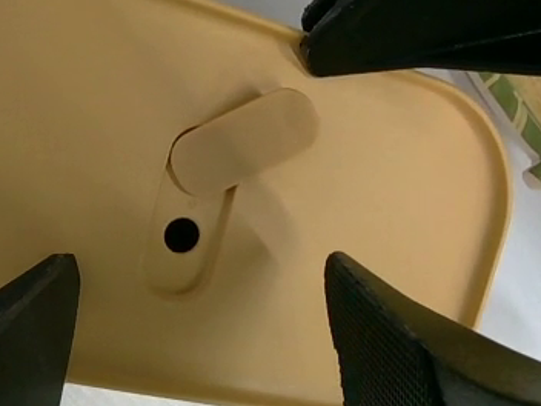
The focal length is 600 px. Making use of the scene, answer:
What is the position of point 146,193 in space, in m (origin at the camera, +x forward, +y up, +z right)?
(0.154, 0.003, -0.032)

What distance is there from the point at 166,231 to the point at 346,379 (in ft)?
0.191

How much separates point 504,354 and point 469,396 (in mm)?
22

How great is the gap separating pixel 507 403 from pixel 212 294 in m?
0.106

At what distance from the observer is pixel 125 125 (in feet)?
0.490

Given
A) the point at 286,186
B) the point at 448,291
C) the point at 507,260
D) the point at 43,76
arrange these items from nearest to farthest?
the point at 43,76
the point at 286,186
the point at 448,291
the point at 507,260

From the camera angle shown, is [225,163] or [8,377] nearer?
[8,377]

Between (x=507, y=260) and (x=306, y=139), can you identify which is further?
(x=507, y=260)

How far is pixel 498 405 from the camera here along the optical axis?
6.6cm

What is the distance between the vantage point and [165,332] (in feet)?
0.521

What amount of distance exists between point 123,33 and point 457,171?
0.336 feet

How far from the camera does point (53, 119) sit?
0.470 feet

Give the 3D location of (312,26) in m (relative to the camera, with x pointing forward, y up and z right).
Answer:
(0.156, 0.045, 0.011)

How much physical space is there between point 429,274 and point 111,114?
10.3cm

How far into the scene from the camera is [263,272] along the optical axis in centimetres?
16.7

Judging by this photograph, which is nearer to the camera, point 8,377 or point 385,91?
point 8,377

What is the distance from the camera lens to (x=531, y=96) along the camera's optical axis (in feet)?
0.774

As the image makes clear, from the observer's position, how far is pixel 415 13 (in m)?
0.138

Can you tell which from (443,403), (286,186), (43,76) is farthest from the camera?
(286,186)

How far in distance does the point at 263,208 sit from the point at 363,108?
3.9cm

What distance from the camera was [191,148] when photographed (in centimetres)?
15.4

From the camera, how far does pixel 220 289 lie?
0.537 ft

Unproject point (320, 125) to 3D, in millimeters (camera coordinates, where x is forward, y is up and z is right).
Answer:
(165, 21, 13)
